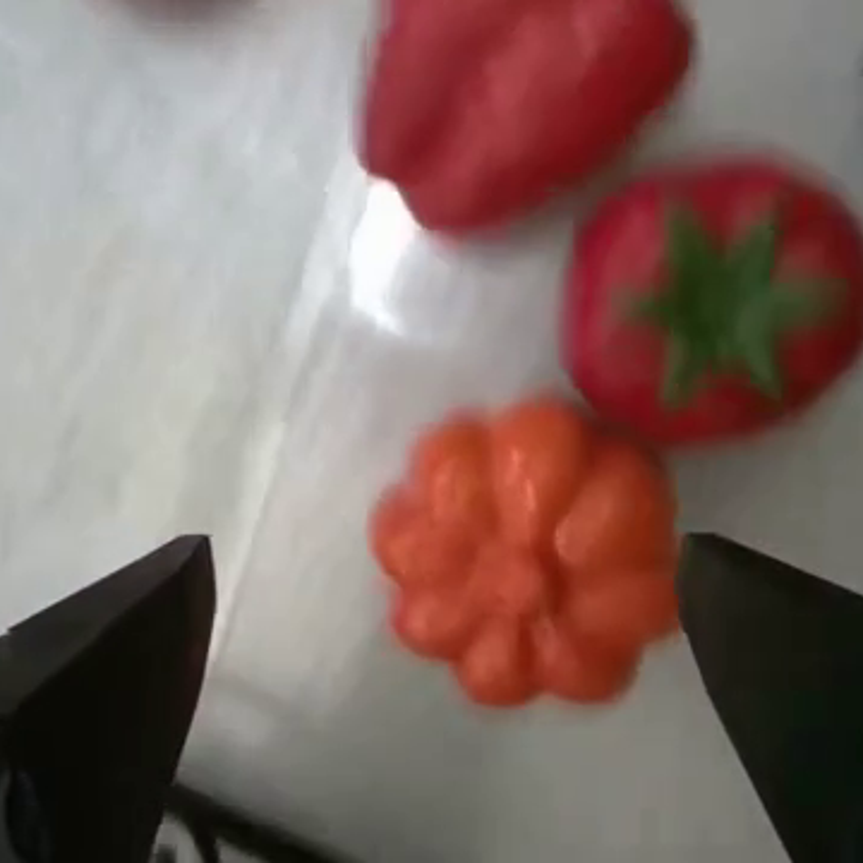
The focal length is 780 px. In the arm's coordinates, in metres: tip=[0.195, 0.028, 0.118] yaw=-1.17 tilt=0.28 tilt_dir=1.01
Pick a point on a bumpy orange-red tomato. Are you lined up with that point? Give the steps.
Bumpy orange-red tomato: pixel (530, 550)
Going straight down, the gripper lands at: (471, 480)
Offset right in the picture: about 0.014 m
Offset up in the picture: about -0.016 m
Picture right, in the arm's axes = (cos(yaw), sin(yaw)) = (cos(-1.17), sin(-1.17)) = (0.390, -0.921)
Picture up, in the arm's axes = (-sin(yaw), cos(yaw)) = (0.921, 0.390)
Move = offset right * picture right + offset up * picture up = 0.014 * (0.390, -0.921) + (-0.016) * (0.921, 0.390) = (-0.009, -0.019) m
Target = tip + move = (0.195, 0.028) + (-0.009, -0.019) = (0.186, 0.009) m
Length of the move = sqrt((-0.009)^2 + (-0.019)^2) = 0.021 m
Lined up (within 0.02 m)? 0.021 >= 0.02, so no
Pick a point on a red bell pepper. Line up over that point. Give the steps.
Red bell pepper: pixel (514, 97)
Going straight down, the gripper lands at: (471, 480)
Offset right in the picture: about 0.009 m
Offset up in the picture: about 0.084 m
Picture right, in the arm's axes = (cos(yaw), sin(yaw)) = (cos(-1.17), sin(-1.17)) = (0.390, -0.921)
Picture up, in the arm's axes = (-sin(yaw), cos(yaw)) = (0.921, 0.390)
Move = offset right * picture right + offset up * picture up = 0.009 * (0.390, -0.921) + 0.084 * (0.921, 0.390) = (0.081, 0.024) m
Target = tip + move = (0.195, 0.028) + (0.081, 0.024) = (0.276, 0.052) m
Length of the move = sqrt(0.081^2 + 0.024^2) = 0.084 m
Lined up before moving (within 0.02 m)? 0.084 >= 0.02, so no
